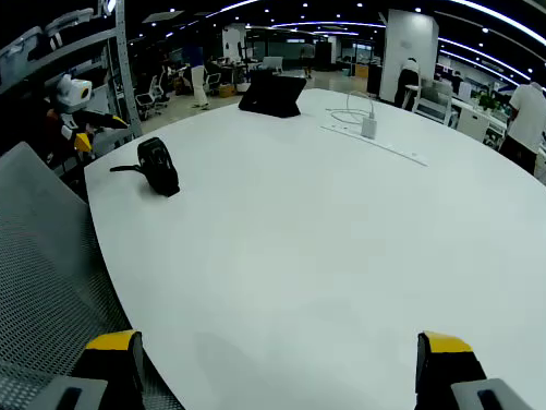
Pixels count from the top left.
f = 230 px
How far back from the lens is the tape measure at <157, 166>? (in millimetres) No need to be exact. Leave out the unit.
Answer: 340
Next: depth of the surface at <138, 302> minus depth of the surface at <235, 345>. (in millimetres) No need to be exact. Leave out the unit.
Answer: 30
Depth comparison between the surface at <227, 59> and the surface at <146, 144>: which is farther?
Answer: surface at <227, 59>
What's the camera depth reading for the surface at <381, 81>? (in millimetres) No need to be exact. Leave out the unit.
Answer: 4343
